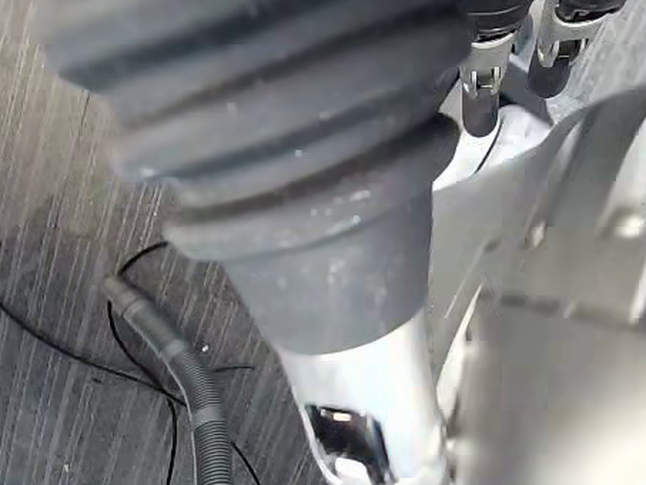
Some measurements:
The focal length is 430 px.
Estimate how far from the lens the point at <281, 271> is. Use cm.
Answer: 5.4 cm.
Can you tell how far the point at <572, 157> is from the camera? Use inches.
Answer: 5.2 in.
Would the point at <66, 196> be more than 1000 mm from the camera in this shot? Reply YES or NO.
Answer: NO.
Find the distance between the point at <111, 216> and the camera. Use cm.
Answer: 68.9 cm.
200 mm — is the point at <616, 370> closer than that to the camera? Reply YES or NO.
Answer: YES.
